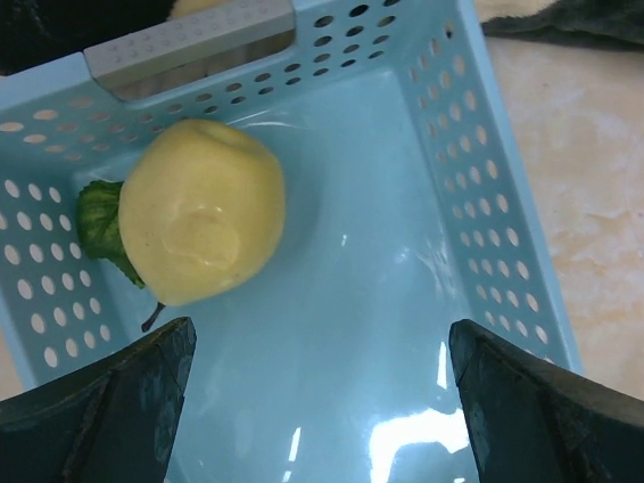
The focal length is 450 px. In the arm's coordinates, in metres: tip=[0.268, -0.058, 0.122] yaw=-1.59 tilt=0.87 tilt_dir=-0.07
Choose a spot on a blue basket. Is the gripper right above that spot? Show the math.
Blue basket: pixel (322, 438)
Where the gripper would land: (312, 307)
Gap right in the picture: about 0.005 m
Gap up in the picture: about -0.076 m
Picture right, in the arm's axes = (cos(yaw), sin(yaw)) = (cos(-1.59), sin(-1.59)) = (-0.019, -1.000)
Picture up, in the arm's axes = (-sin(yaw), cos(yaw)) = (1.000, -0.019)
Move = gap right * picture right + gap up * picture up = 0.005 * (-0.019, -1.000) + (-0.076) * (1.000, -0.019) = (-0.076, -0.004) m
New position = tip + move = (0.268, -0.058) + (-0.076, -0.004) = (0.192, -0.062) m
Length of the move = sqrt((-0.076)^2 + (-0.004)^2) = 0.076 m
Lined up (within 0.02 m)? 0.076 >= 0.02, so no
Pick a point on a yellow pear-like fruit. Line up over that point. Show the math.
Yellow pear-like fruit: pixel (201, 199)
Where the gripper would land: (312, 307)
Gap right in the picture: about -0.047 m
Gap up in the picture: about 0.049 m
Picture right, in the arm's axes = (cos(yaw), sin(yaw)) = (cos(-1.59), sin(-1.59)) = (-0.019, -1.000)
Picture up, in the arm's axes = (-sin(yaw), cos(yaw)) = (1.000, -0.019)
Move = gap right * picture right + gap up * picture up = -0.047 * (-0.019, -1.000) + 0.049 * (1.000, -0.019) = (0.050, 0.046) m
New position = tip + move = (0.268, -0.058) + (0.050, 0.046) = (0.318, -0.012) m
Length of the move = sqrt(0.050^2 + 0.046^2) = 0.068 m
Lined up already (within 0.02 m)? 0.068 >= 0.02, so no
